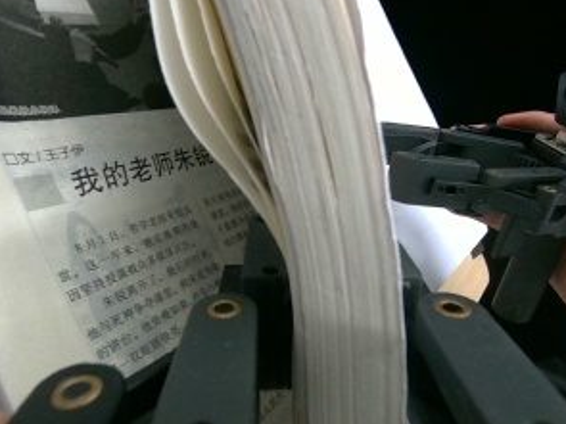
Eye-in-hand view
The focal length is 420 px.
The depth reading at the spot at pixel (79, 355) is 88mm.
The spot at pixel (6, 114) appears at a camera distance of 96mm.
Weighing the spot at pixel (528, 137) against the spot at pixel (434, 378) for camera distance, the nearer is the spot at pixel (434, 378).
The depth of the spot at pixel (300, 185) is 69mm.
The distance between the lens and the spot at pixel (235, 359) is 61mm.
